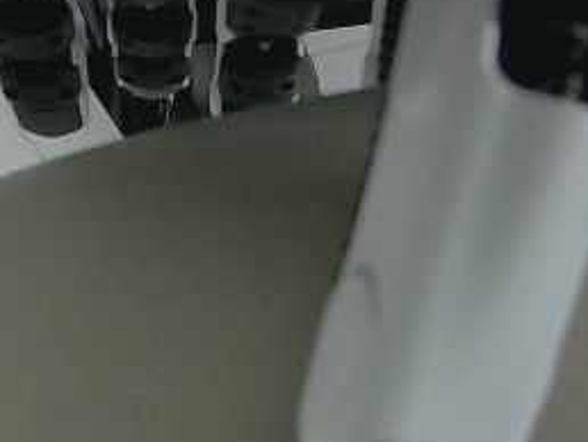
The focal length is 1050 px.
Is the tan cup located at <149, 393> at less than 68 millimetres from the camera? (yes/no) no
What depth would a depth sensor at the camera report for the surface at <131, 361>, in millimetres? Digits only. 111
How far away from the viewer does the surface at <64, 388> sit, in millimetres? Digits only. 113
Work out how far the surface at <131, 361> is from the tan cup located at <149, 393>. Measure in millimetres. Digits only. 4
Range to the surface at <363, 249>, in millimetres? Digits only. 87
how far behind the surface at <399, 105>, depth-wise, is the surface at <64, 242>, in millimetres? Digits only. 33
Give me the range from the camera to the surface at <570, 374>. Measure in millimetres. Digits only. 101
what depth is the surface at <99, 393> at
Measure in millimetres. Digits only. 112
